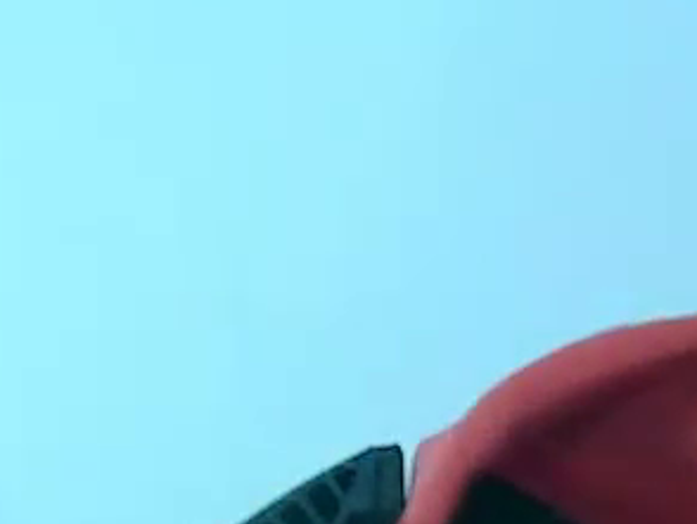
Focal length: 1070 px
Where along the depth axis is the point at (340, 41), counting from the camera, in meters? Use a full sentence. The estimated depth of the point at (340, 41) from the camera is 0.50m.
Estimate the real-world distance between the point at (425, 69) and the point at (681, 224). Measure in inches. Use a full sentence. The point at (681, 224) lies at a distance from the point at (425, 69) of about 6in.
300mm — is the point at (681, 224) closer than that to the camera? no
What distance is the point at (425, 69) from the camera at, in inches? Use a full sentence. The depth of the point at (425, 69) is 19in.
